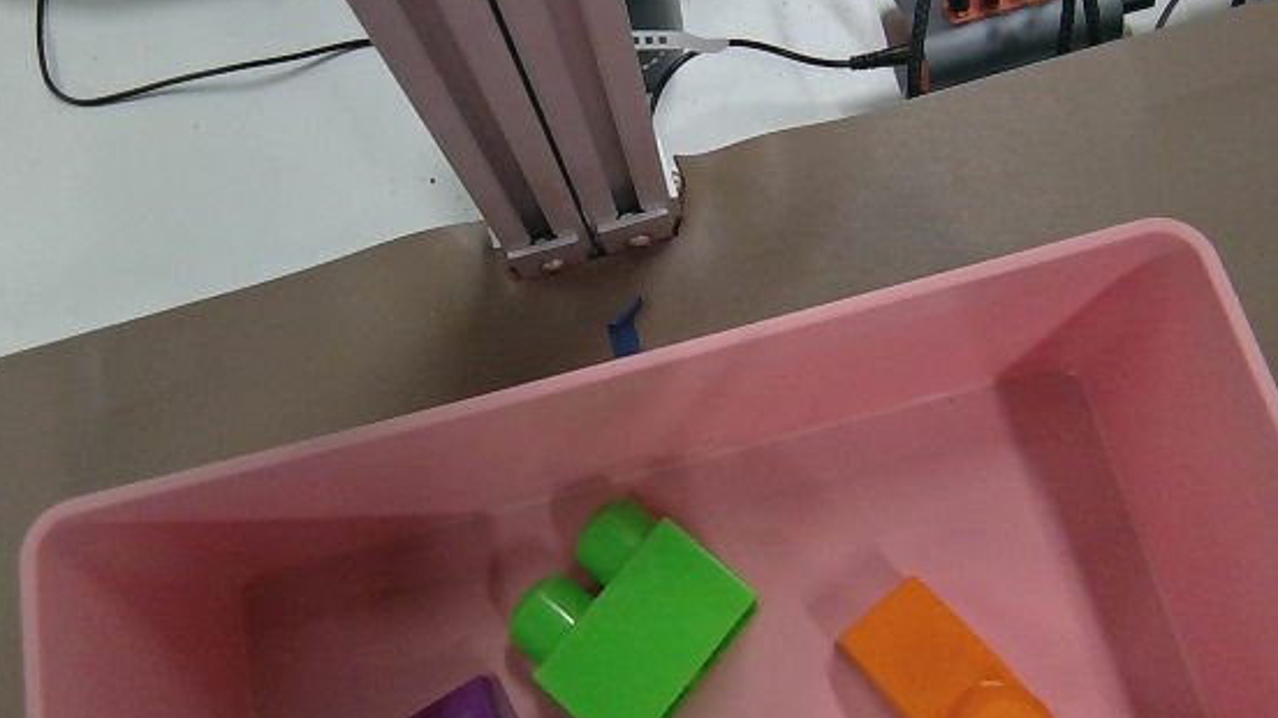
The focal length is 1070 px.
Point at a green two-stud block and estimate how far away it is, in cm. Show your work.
Location: (633, 628)
Opposite edges: (557, 703), (695, 540)
Size in pixels = √((695 − 557)² + (703 − 540)²) = 214 px
Actual size ≈ 6.6 cm
Depth = focal length × actual size ÷ size in pixels = 1070 × 6.6 ÷ 214 = 33.0 cm
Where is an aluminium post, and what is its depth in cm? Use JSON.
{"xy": [540, 68], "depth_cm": 28.7}
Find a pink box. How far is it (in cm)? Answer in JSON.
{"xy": [610, 385], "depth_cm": 29.2}
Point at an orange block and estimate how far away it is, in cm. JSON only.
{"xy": [955, 698], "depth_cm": 30.7}
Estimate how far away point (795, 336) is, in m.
0.289
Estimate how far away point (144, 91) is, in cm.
59.4
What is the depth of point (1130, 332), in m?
0.322
